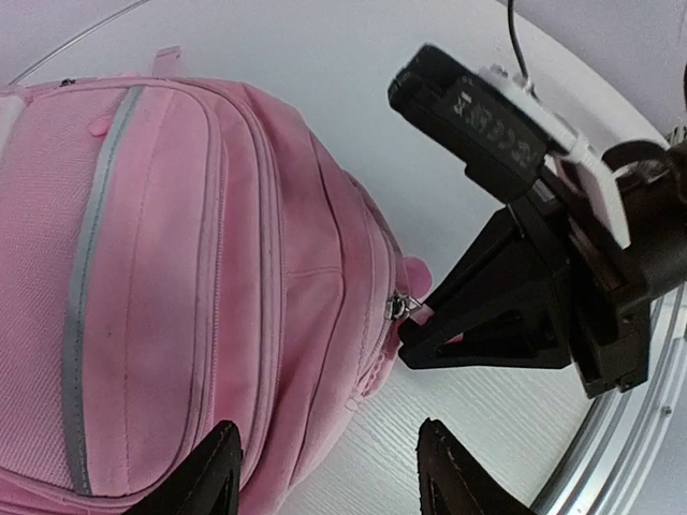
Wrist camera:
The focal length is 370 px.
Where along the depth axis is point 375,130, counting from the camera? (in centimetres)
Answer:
32.0 centimeters
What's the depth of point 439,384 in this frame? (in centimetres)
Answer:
23.8 centimeters
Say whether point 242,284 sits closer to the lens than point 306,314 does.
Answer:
Yes
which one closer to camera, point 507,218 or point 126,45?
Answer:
Point 507,218
